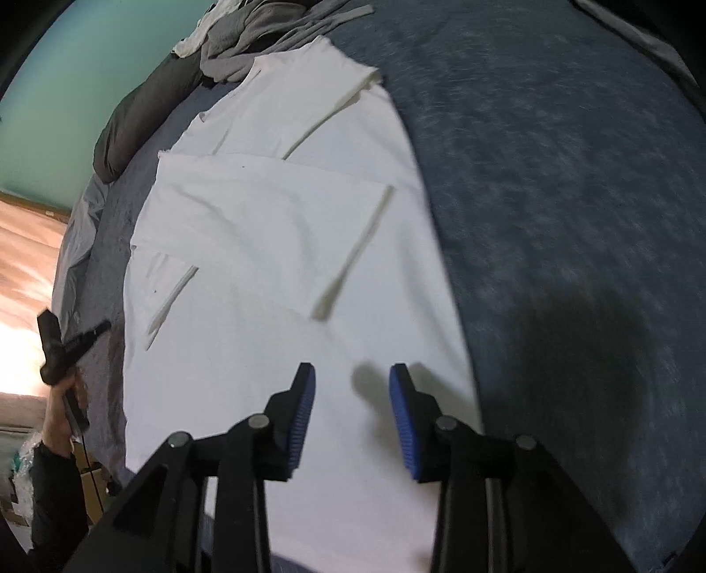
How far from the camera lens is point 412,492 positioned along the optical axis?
0.120 meters

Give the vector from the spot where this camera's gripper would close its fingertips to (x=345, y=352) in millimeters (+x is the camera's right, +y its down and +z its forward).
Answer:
(-4, -5, 30)

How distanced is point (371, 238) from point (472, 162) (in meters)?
0.085

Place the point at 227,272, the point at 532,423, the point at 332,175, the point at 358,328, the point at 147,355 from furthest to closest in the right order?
the point at 147,355 > the point at 227,272 > the point at 332,175 > the point at 358,328 > the point at 532,423

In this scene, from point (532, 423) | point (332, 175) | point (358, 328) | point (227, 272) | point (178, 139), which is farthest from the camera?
point (178, 139)

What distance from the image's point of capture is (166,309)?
0.275 m

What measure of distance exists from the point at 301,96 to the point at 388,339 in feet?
0.916

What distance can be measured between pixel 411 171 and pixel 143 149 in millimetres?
1043

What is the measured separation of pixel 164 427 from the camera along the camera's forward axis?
244 mm

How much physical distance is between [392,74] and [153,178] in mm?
556

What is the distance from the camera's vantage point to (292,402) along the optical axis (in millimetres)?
87

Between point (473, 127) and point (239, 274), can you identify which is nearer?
point (473, 127)

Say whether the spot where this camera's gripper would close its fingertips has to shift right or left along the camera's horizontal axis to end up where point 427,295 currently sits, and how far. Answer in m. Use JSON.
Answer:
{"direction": "right", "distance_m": 0.041}

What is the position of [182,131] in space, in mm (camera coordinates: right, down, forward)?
(-394, -395, 449)

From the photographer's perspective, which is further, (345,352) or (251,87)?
(251,87)

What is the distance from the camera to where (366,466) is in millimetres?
136

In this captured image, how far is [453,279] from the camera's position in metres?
0.139

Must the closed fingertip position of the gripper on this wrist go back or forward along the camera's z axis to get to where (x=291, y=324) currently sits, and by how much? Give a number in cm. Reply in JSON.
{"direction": "forward", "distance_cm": 5.4}

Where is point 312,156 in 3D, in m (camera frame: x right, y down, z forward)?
(-0.033, -0.124, 0.208)

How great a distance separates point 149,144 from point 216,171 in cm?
72.8

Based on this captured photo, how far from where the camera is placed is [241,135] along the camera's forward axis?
10.89 inches

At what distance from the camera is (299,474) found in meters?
0.153

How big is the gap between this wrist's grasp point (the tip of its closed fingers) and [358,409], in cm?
3.2

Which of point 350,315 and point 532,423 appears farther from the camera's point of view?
point 350,315

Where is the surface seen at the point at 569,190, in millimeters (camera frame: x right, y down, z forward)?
(129, -65, 110)

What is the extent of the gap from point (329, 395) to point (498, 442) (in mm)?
109

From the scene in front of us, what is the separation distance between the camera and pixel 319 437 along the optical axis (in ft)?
0.508
